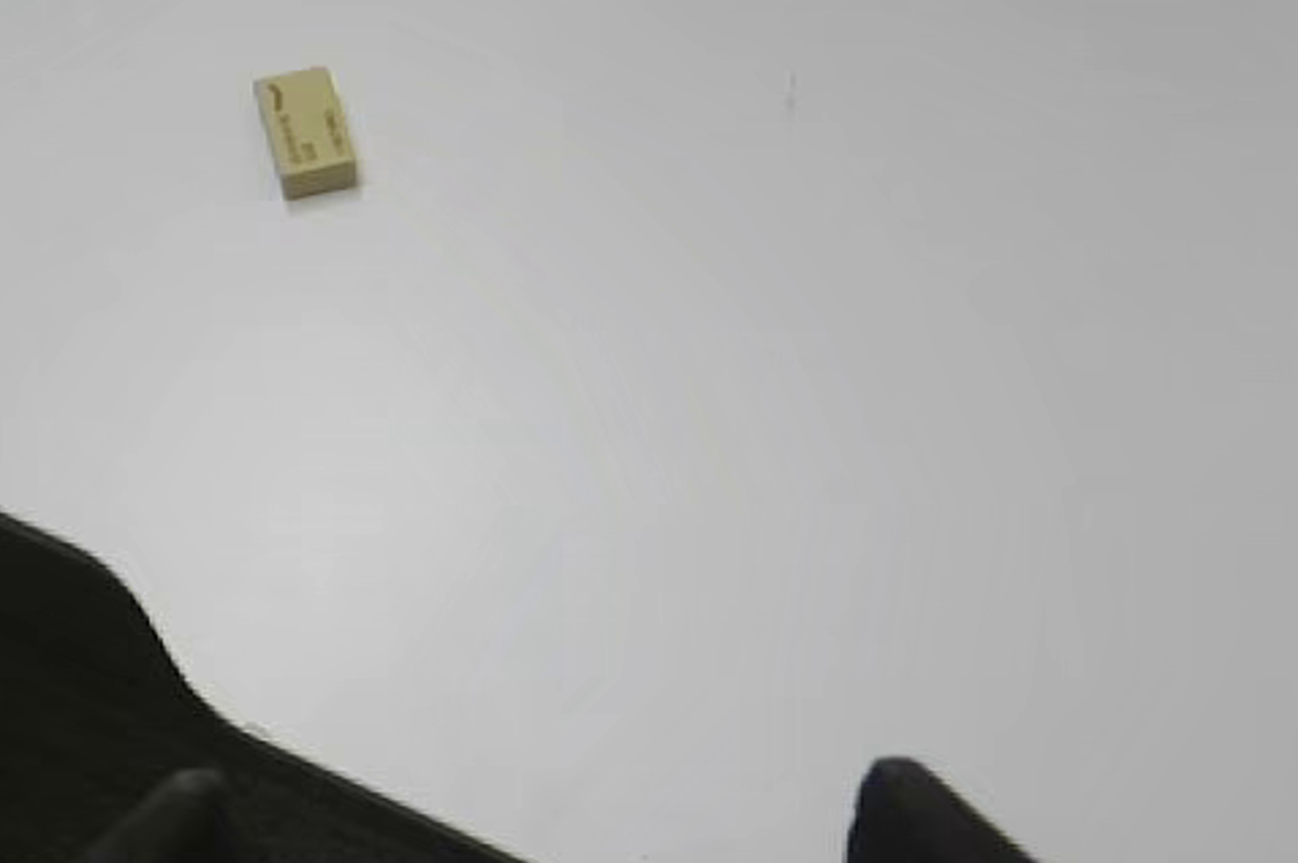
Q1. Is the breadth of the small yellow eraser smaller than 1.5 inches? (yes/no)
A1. yes

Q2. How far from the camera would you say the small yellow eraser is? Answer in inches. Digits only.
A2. 14.1

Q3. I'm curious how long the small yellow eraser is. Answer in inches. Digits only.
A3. 1.4

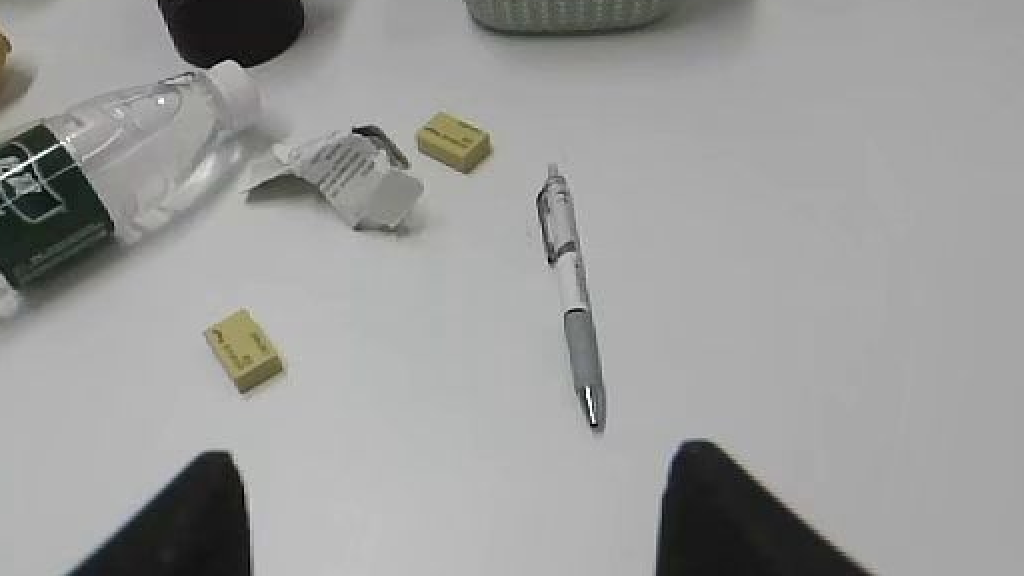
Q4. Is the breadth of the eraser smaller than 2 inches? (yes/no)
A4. yes

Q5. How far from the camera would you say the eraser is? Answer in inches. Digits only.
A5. 16.5

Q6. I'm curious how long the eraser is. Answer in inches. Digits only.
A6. 1.3

